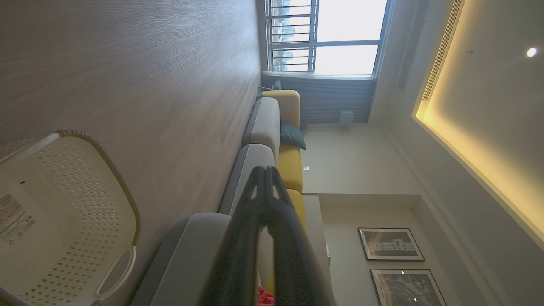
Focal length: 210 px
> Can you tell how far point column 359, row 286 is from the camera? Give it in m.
It's roughly 1.976 metres from the lens.
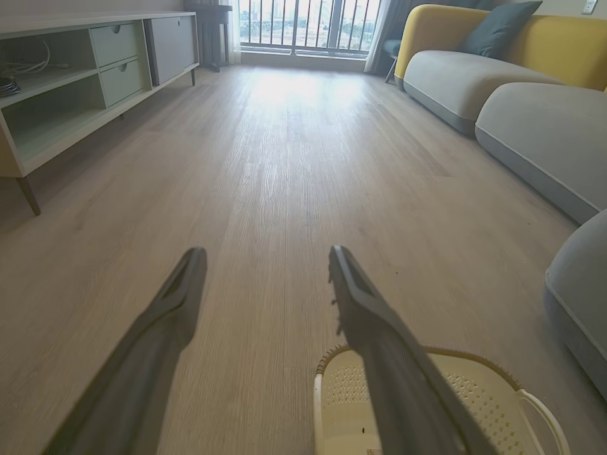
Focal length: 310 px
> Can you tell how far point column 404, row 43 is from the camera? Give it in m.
It's roughly 2.622 metres from the lens.
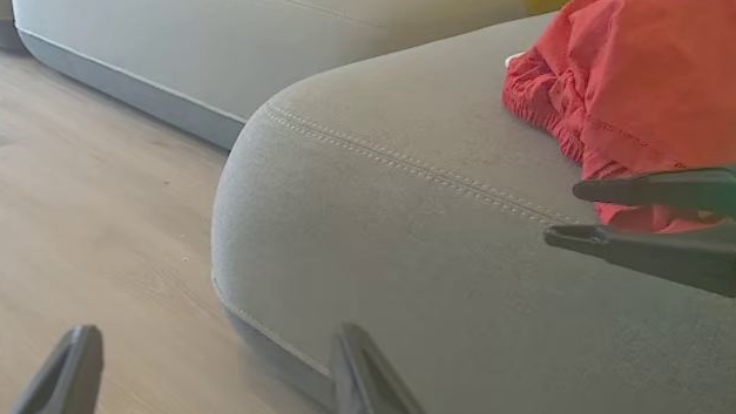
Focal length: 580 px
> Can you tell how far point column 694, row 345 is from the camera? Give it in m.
It's roughly 0.388 metres from the lens.
